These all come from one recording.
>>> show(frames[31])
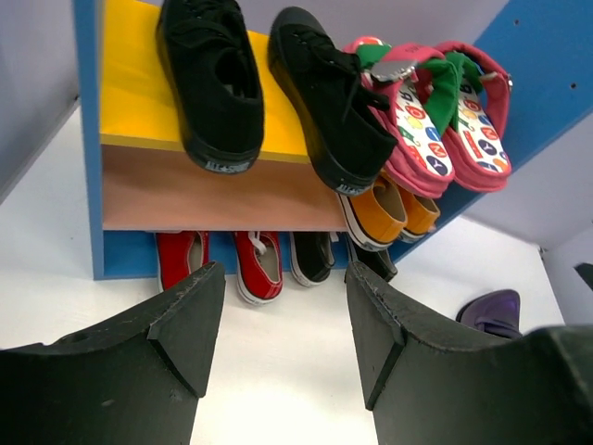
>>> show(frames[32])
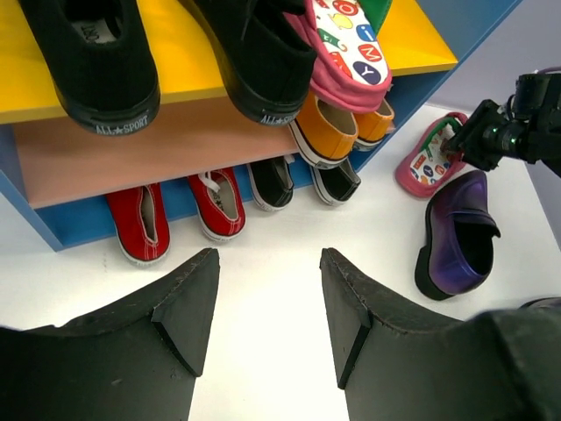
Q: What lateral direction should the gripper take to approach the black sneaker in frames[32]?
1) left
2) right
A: 1
